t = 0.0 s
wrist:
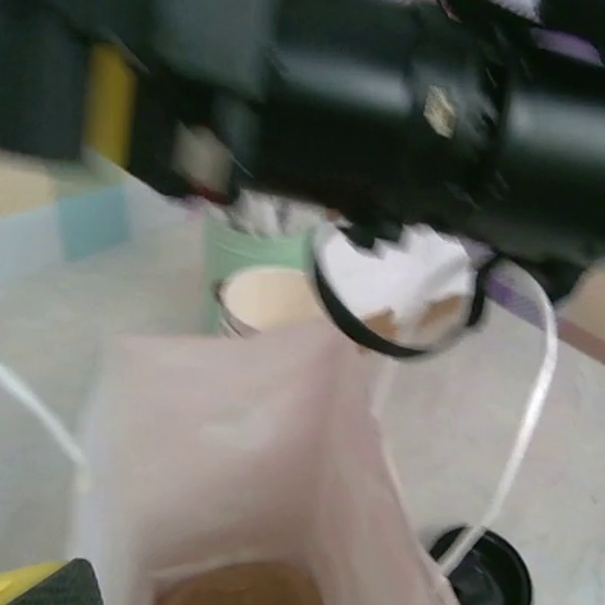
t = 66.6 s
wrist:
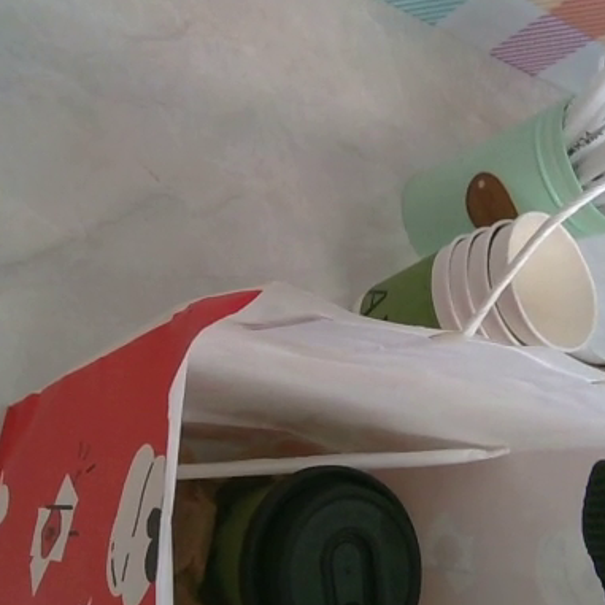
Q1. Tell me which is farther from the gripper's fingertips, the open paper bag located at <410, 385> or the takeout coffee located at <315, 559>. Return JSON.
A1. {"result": "takeout coffee"}

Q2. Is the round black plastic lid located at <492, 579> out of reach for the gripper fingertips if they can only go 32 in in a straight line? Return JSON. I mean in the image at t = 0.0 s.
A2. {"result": false}

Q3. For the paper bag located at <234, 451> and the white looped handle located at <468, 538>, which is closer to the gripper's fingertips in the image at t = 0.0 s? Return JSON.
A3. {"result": "paper bag"}

